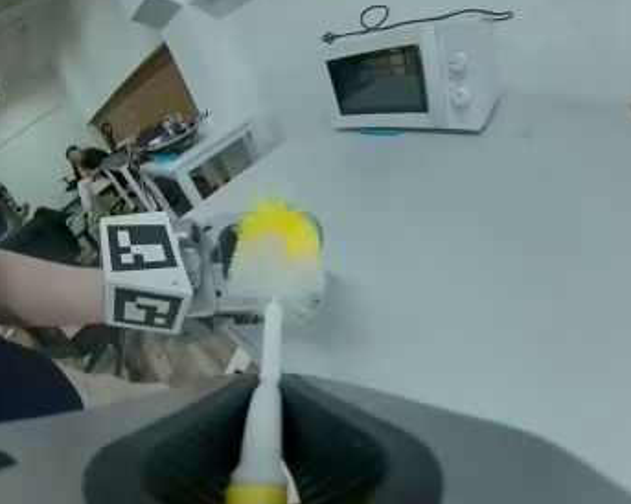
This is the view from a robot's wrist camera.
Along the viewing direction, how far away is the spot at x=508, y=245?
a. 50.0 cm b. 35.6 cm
b. 35.6 cm

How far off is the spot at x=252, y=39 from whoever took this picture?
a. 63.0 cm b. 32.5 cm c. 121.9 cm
c. 121.9 cm

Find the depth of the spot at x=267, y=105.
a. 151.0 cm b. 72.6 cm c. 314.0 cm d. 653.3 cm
a. 151.0 cm

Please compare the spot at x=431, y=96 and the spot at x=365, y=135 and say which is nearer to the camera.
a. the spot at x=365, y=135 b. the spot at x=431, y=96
b. the spot at x=431, y=96

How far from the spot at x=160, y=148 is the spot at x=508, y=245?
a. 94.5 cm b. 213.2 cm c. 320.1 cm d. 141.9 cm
d. 141.9 cm

